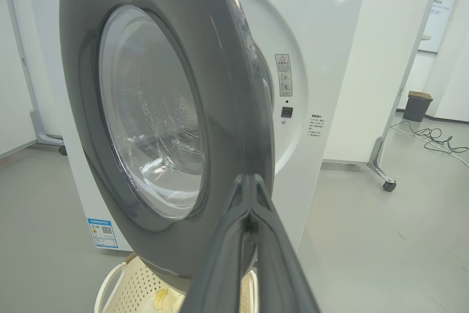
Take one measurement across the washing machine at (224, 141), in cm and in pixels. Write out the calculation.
Actual size ~ 57.5 cm
Edge pixels: (64, 141), (326, 141)
Apparent size = 326 - 64 = 262 px
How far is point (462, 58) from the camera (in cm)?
255.8
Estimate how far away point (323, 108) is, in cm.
44.6
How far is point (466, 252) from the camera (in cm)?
76.6
